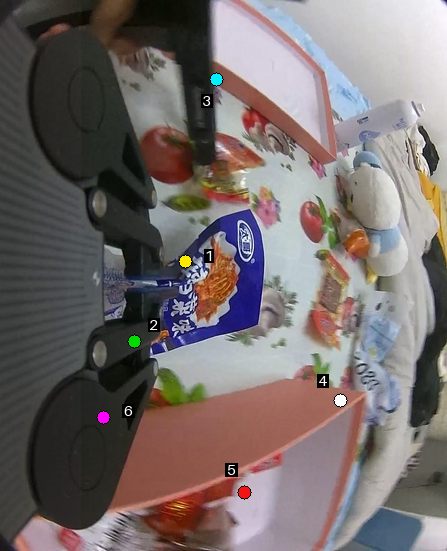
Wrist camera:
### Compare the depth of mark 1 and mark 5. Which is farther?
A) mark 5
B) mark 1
A

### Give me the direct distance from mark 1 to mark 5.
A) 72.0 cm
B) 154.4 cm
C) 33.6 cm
C

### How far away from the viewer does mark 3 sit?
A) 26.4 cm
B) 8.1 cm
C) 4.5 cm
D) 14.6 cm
A

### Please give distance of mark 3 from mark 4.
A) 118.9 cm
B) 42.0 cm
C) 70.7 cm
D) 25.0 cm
B

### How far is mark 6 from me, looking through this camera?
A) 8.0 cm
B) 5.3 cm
B

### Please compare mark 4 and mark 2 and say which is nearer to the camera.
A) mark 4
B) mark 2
B

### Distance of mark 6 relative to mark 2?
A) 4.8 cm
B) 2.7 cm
B

